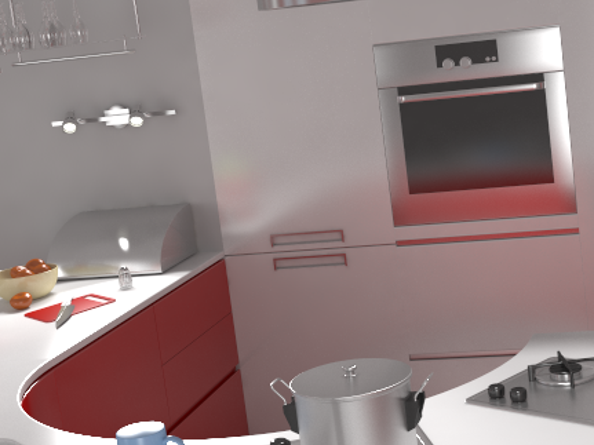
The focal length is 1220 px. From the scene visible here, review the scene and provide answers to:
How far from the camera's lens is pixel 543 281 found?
3882 millimetres

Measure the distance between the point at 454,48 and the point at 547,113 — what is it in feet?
1.18

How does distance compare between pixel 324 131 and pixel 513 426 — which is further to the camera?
pixel 324 131

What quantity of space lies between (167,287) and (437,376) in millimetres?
965

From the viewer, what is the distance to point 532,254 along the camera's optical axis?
153 inches

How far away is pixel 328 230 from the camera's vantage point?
4.06 meters

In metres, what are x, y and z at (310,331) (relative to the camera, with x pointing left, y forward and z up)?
(-0.05, 4.15, -0.37)

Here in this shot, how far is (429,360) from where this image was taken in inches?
159

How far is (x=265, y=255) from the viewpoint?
13.6 feet

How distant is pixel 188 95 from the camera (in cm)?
411

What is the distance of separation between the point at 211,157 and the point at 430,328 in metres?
0.93

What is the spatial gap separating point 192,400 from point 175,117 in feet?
3.12

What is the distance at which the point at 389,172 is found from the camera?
156 inches

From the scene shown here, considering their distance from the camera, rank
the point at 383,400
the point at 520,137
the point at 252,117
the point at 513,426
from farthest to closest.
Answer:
the point at 252,117 → the point at 520,137 → the point at 513,426 → the point at 383,400

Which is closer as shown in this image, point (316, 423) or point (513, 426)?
point (316, 423)

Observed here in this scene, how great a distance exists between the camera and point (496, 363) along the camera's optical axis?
398 cm

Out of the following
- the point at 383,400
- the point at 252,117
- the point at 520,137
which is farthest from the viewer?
the point at 252,117

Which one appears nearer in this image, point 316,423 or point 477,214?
point 316,423

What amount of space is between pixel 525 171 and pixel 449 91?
35 cm

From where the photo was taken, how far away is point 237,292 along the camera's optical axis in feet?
13.8

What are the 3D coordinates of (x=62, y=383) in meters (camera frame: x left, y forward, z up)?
(0.58, 3.10, -0.40)

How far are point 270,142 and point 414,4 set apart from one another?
26.1 inches

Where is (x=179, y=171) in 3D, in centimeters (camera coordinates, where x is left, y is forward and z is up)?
(39, 417, 17)
